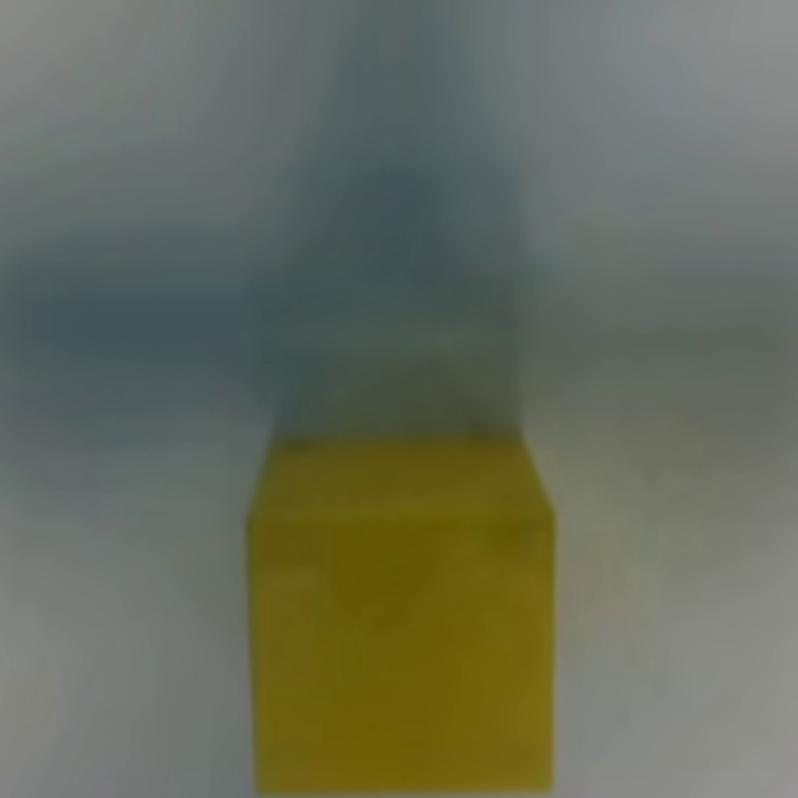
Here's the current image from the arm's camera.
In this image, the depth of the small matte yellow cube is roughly eighteen centimetres.
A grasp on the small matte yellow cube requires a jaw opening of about four centimetres.
